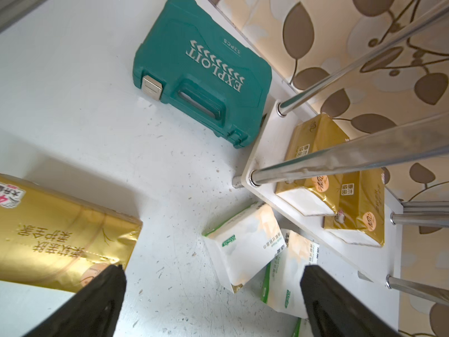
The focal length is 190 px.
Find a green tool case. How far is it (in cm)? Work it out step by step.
Position in the image: (195, 69)
Edge pixels: (148, 33), (264, 104)
Apparent span = √((264 − 148)² + (104 − 33)²) = 136 px
True span ≈ 23.6 cm
Distance from the camera = focal length × true span ÷ apparent span = 190 × 23.6 ÷ 136 = 33.0 cm
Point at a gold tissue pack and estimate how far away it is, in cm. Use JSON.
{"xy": [28, 234], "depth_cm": 18.4}
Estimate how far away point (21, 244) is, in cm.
18.0
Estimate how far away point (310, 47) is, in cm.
45.8
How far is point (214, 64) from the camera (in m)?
0.347
